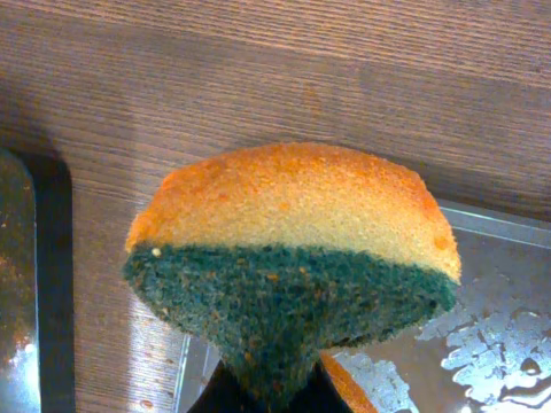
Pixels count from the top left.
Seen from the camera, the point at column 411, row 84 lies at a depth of 0.205m.
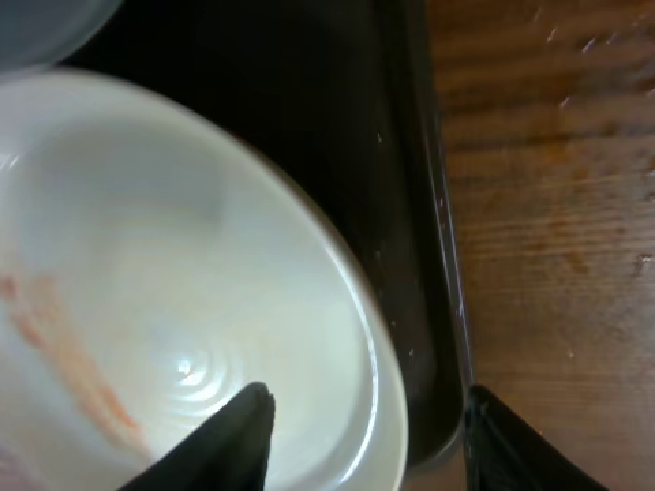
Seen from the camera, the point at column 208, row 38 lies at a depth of 0.119m.
